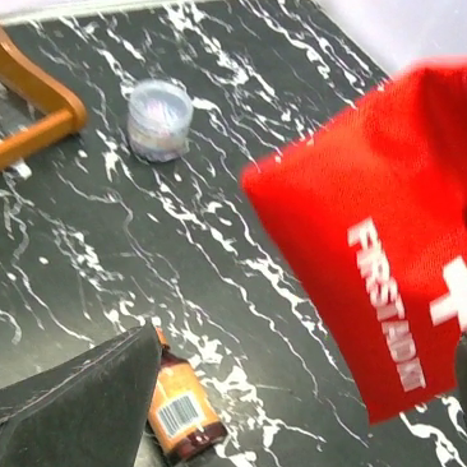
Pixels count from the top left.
fingertips to the pouch @ (408, 211): 0.093 m
